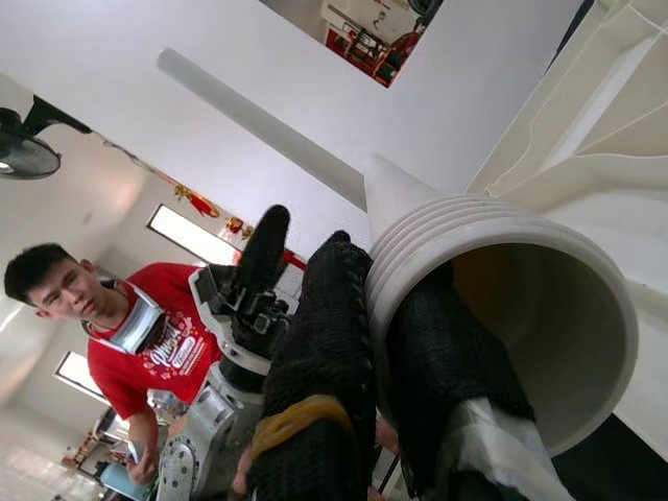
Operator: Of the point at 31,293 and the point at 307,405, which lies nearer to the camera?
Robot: The point at 307,405 is closer to the camera.
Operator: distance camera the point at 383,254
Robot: That's 7.9 cm.
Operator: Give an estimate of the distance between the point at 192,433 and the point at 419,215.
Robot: About 28.4 cm apart.
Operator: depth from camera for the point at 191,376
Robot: It's 136.8 cm away.
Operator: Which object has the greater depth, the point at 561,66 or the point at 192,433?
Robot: The point at 561,66 is further away.
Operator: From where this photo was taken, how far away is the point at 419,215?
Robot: Around 8.2 cm.
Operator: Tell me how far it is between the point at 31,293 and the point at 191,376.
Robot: The distance is about 52.2 cm.
